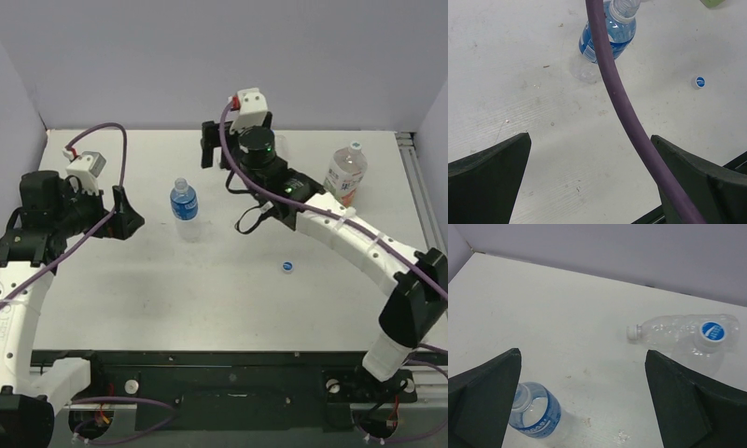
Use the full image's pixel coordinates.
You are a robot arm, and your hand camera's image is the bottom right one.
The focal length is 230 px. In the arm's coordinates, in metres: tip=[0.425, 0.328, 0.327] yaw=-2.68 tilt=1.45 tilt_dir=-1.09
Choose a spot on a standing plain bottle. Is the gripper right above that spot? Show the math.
Standing plain bottle: pixel (704, 355)
Where the gripper would land: (605, 427)
Offset right in the picture ≈ 0.137 m
Offset up in the picture ≈ 0.057 m
Picture right, in the arm's axes = (cos(yaw), sin(yaw)) = (cos(-2.68), sin(-2.68)) = (-0.895, -0.445)
Picture up, in the arm's axes = (-sin(yaw), cos(yaw)) = (0.445, -0.895)
Move = offset right × picture right + offset up × picture up = 0.137 × (-0.895, -0.445) + 0.057 × (0.445, -0.895) = (-0.097, -0.112) m
New position = tip + move = (0.425, 0.328) + (-0.097, -0.112) = (0.328, 0.216) m
Length of the move = √((-0.097)² + (-0.112)²) = 0.148 m
Lined up (within 0.02 m)? 0.148 ≥ 0.02, so no
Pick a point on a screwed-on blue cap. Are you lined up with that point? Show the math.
Screwed-on blue cap: pixel (712, 331)
Where the gripper would land: (605, 427)
Offset right in the picture ≈ 0.136 m
Offset up in the picture ≈ 0.069 m
Picture right, in the arm's axes = (cos(yaw), sin(yaw)) = (cos(-2.68), sin(-2.68)) = (-0.895, -0.445)
Picture up, in the arm's axes = (-sin(yaw), cos(yaw)) = (0.445, -0.895)
Move = offset right × picture right + offset up × picture up = 0.136 × (-0.895, -0.445) + 0.069 × (0.445, -0.895) = (-0.091, -0.122) m
New position = tip + move = (0.425, 0.328) + (-0.091, -0.122) = (0.334, 0.206) m
Length of the move = √((-0.091)² + (-0.122)²) = 0.152 m
Lined up (within 0.02 m)? 0.152 ≥ 0.02, so no
